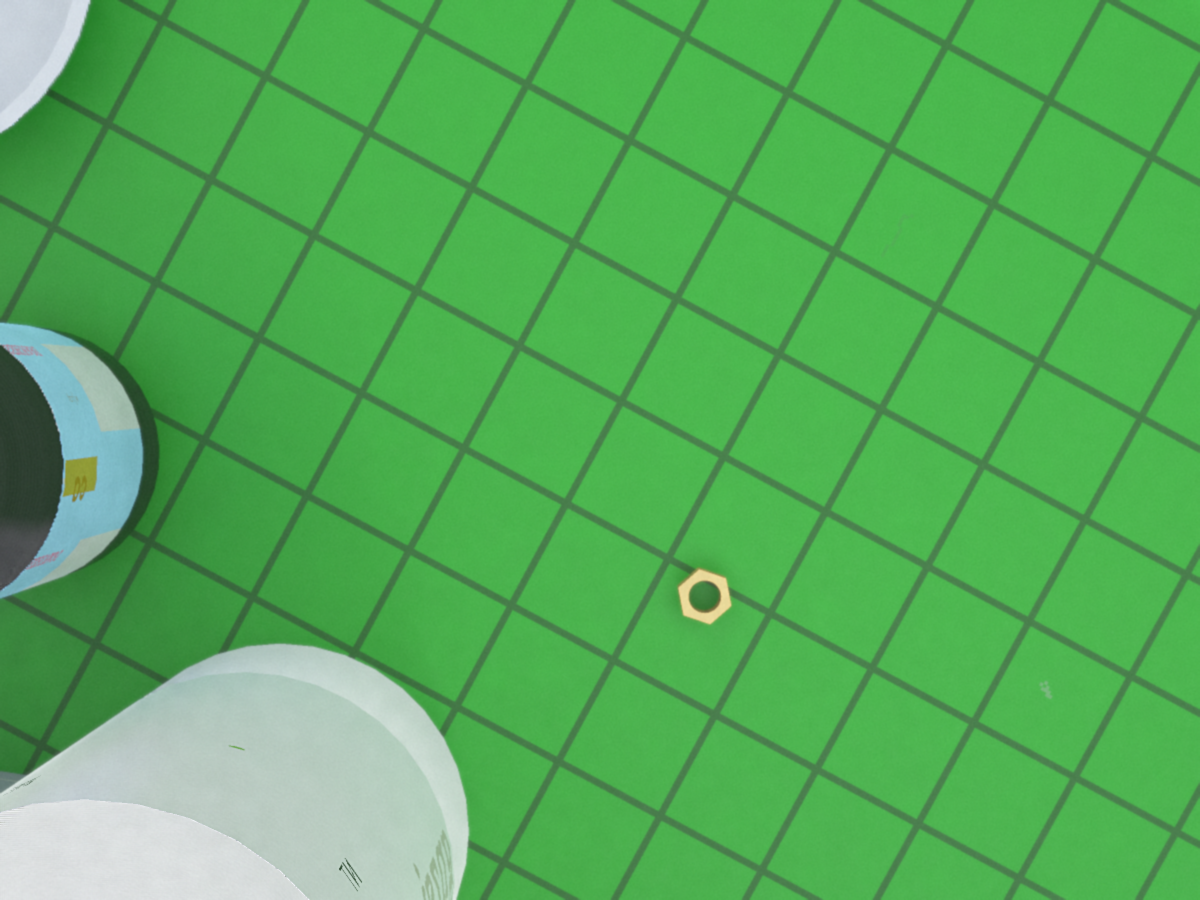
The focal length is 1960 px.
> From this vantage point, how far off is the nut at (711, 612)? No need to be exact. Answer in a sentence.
By my estimate, the nut at (711, 612) is 39 centimeters from the camera.
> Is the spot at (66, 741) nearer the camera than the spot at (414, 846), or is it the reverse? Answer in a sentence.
Checking the spot at (66, 741) against the spot at (414, 846), the one with less depth is the spot at (414, 846).
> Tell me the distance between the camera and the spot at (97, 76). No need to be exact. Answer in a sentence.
Measured from the camera, the spot at (97, 76) is 39 centimeters away.
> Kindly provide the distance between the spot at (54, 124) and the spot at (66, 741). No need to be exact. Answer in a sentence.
As the crow flies, the spot at (54, 124) to the spot at (66, 741) is 12 centimeters.
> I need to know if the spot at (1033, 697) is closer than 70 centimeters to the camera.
yes
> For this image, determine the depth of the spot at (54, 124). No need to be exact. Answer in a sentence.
The camera's distance to the spot at (54, 124) comes out to 39 centimeters.
